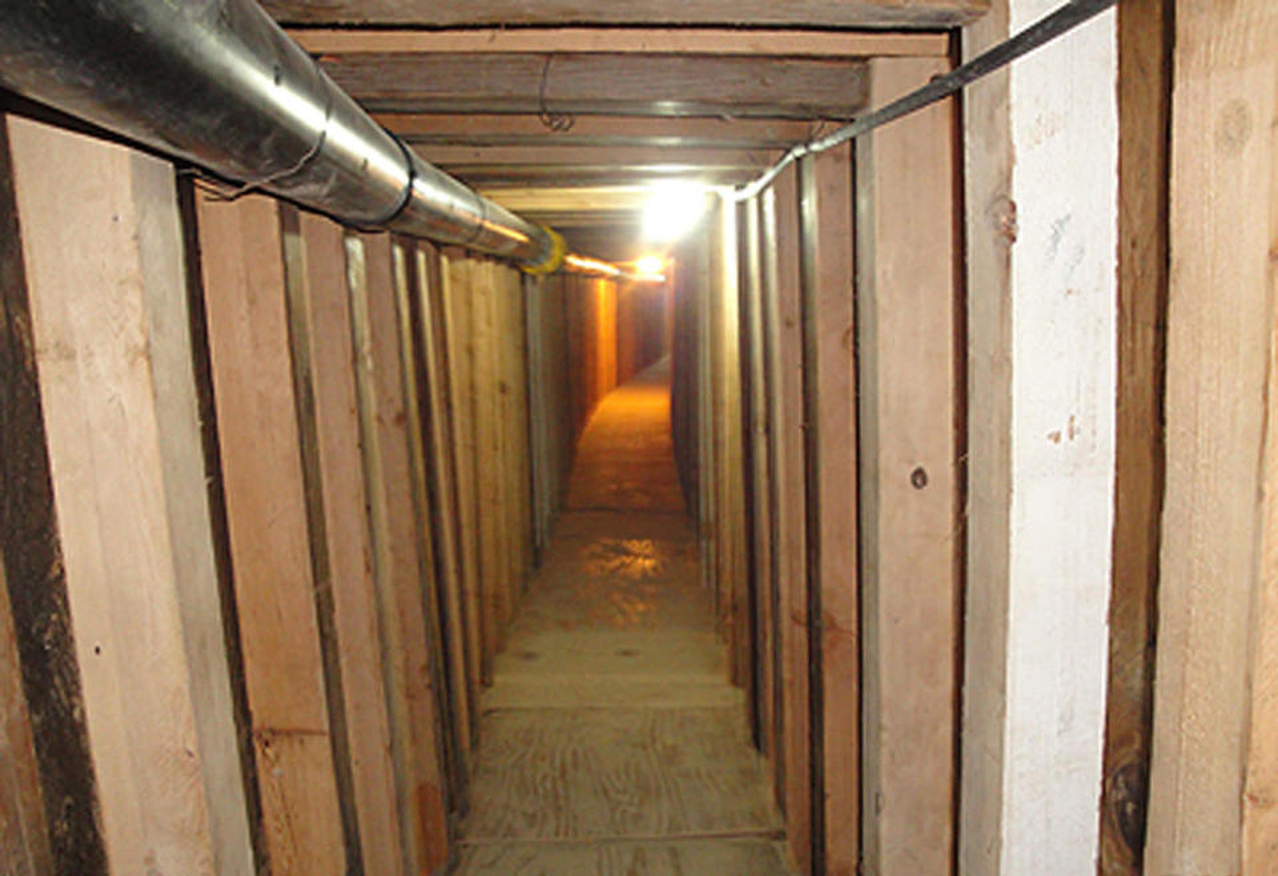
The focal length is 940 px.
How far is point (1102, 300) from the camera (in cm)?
110.6
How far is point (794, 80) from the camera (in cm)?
151.5
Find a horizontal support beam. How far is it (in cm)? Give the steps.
Location: (635, 39)
Endpoints: (289, 33), (944, 44)
Size in the image = √((944 − 289)² + (44 − 33)²) = 655 px
Physical size ≈ 95.0 cm
Distance from the camera = focal length × physical size / size in the image = 940 × 95.0 / 655 = 136.3 cm
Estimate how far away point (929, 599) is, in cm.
145.8
